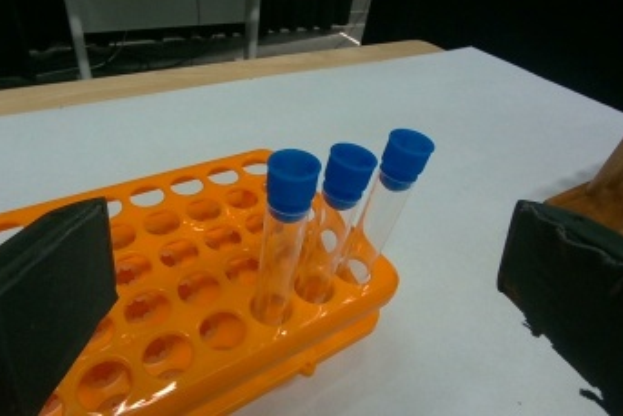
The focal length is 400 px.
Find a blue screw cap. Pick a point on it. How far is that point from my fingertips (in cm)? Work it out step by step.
Where the fingertips would meet: at (302, 224), depth: about 11.4 cm
Blue screw cap: at (353, 162), depth: about 13.2 cm
Forward = object depth - fingertip depth = 13.2 - 11.4 = 1.8 cm
Right of the fingertips: about 1.8 cm
Down from the fingertips: about -1.9 cm
Distance = sqrt(forward^2 + right^2 + down^2) = sqrt(1.8^2 + 1.8^2 + (-1.9)^2) = 3.2 cm
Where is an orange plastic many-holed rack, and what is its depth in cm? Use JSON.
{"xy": [182, 356], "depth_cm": 14.7}
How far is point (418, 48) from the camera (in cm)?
65.9
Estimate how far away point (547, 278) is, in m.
0.072
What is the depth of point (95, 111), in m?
0.364
